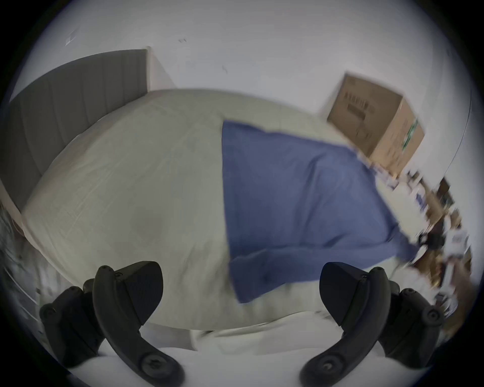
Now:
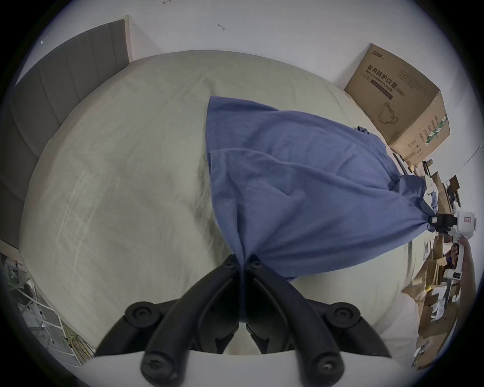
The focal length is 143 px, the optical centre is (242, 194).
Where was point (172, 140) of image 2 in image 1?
[201, 144]
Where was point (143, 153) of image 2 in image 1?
[182, 148]
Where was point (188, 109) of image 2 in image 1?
[208, 129]
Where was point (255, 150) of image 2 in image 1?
[252, 152]
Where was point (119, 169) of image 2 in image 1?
[164, 154]
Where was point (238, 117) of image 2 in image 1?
[241, 136]
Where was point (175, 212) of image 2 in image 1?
[205, 176]
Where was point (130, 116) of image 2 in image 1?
[166, 127]
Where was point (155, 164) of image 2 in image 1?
[191, 153]
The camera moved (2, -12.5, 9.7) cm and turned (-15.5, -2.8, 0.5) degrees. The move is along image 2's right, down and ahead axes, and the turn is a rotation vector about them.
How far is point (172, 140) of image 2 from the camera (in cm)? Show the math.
Same point in image 1: (201, 144)
Lens distortion: too large to triangulate
Depth: about 19.4 cm
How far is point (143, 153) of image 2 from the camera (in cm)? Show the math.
Same point in image 1: (182, 148)
Lens distortion: too large to triangulate
Depth: about 17.7 cm
